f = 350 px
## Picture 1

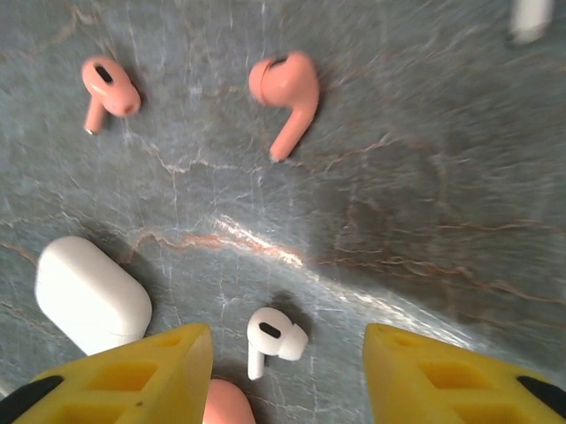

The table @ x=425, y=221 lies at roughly 102mm from the camera.
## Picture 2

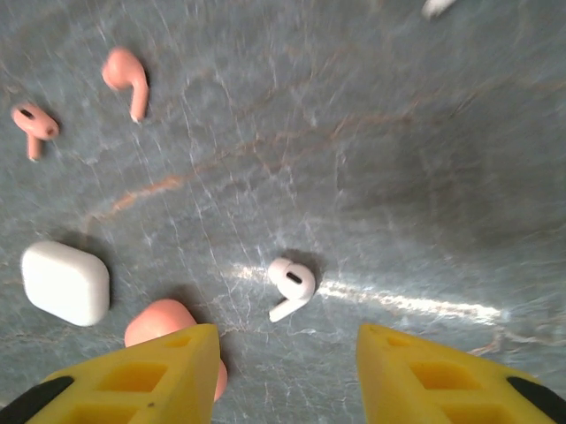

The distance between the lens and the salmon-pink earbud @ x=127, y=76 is 160mm.
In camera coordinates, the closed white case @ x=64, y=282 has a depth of 195mm.
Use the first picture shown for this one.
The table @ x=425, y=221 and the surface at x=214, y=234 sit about 76mm from each other.
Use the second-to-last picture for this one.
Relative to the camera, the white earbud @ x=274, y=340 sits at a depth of 118mm.
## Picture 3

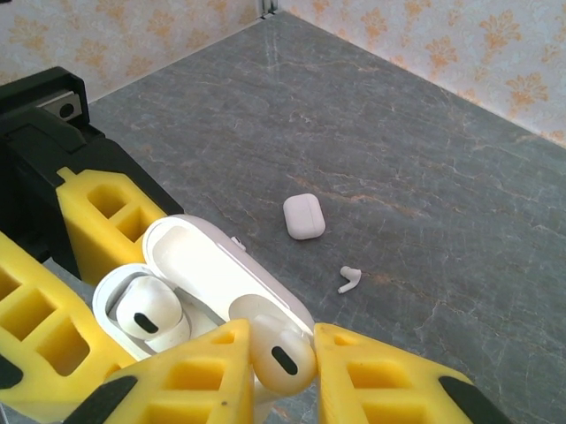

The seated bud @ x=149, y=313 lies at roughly 88mm from the camera.
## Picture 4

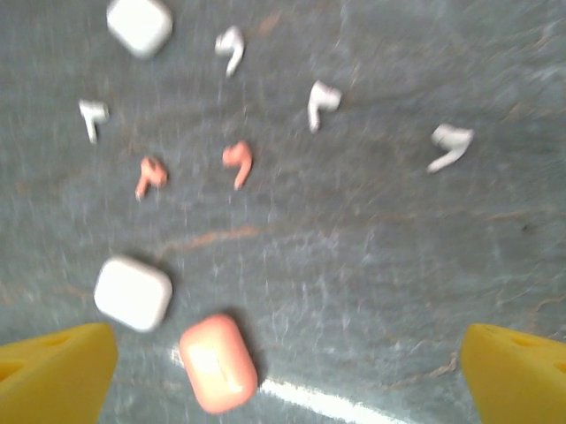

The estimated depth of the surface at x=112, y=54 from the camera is 314mm.
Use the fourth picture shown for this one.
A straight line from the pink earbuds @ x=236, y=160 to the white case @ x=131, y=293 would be 123mm long.
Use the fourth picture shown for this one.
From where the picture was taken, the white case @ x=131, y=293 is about 252mm away.
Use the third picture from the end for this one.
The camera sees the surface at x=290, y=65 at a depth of 140mm.
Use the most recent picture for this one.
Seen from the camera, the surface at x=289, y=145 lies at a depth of 258mm.
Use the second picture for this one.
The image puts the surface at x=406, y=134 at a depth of 128mm.
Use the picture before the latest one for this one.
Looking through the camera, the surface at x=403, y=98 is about 560mm away.
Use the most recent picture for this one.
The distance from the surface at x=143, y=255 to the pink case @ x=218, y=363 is 107mm.
